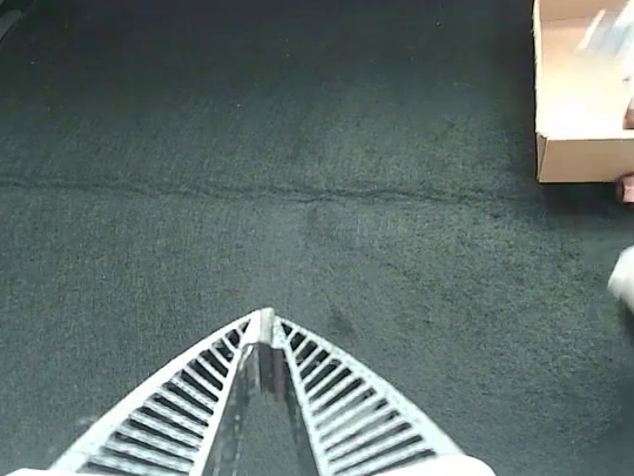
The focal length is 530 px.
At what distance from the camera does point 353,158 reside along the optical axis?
40.2 cm

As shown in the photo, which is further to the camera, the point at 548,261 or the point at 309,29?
the point at 309,29

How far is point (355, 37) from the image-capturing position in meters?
0.49

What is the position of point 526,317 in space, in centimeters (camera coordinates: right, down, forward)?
(12.0, 4.6, 30.8)

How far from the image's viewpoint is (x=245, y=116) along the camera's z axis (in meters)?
0.45

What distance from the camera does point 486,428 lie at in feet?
0.92

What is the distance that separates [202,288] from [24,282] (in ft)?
0.47

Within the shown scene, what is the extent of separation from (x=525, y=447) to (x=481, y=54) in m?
0.31

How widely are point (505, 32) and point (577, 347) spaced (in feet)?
0.94

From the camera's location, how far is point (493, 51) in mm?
446

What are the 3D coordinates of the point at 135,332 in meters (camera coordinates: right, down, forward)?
(-0.119, 0.062, 0.351)

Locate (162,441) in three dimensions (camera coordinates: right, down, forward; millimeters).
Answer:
(-26, 34, 90)

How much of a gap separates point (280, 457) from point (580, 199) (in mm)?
248

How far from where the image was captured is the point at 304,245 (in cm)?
36.5

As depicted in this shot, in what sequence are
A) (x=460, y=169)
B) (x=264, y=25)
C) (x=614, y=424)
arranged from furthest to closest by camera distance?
(x=264, y=25), (x=460, y=169), (x=614, y=424)

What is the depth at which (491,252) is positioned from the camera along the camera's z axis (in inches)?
13.24

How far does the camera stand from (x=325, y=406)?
0.327ft

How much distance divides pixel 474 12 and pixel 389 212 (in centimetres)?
23.1

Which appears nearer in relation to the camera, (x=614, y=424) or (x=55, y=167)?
(x=614, y=424)

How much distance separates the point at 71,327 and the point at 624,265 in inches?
13.87

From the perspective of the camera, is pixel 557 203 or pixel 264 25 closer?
pixel 557 203

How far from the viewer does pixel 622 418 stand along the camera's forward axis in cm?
27.2

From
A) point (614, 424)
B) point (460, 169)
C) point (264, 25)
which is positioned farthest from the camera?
point (264, 25)
